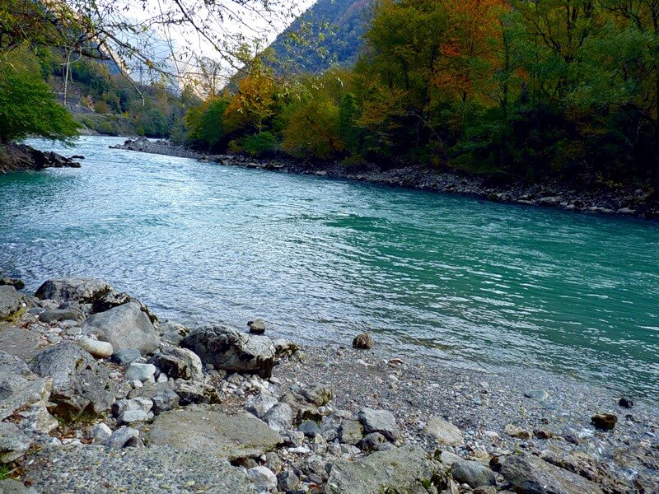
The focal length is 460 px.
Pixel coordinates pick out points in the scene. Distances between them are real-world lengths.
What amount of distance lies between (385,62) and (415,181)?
12.2 metres

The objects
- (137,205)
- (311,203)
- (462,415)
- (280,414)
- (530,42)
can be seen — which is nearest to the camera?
(280,414)

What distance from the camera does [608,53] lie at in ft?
76.8

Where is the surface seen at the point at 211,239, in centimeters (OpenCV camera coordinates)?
(-363, -24, 1420)

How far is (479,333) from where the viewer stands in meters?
7.99

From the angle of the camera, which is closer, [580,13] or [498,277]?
[498,277]

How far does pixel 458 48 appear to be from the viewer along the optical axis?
34.9m

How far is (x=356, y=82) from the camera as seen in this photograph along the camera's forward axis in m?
42.1

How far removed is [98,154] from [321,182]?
23.4 meters

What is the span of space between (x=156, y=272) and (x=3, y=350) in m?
6.08

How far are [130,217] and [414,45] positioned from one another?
93.5 feet

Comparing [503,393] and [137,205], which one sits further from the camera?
[137,205]

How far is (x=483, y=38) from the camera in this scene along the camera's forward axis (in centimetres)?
3416

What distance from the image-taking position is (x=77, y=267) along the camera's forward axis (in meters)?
10.4

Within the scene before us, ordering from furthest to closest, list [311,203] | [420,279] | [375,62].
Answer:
[375,62]
[311,203]
[420,279]

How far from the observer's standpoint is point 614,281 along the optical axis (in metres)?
11.7

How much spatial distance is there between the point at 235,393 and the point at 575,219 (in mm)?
21005

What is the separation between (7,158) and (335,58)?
28378 mm

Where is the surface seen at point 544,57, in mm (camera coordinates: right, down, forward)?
(13222, -11699, 28516)

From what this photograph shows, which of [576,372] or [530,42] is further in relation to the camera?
[530,42]

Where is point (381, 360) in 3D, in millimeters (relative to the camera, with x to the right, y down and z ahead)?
(774, 1676, 6848)

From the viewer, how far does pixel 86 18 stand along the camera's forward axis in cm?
430

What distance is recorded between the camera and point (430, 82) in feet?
120
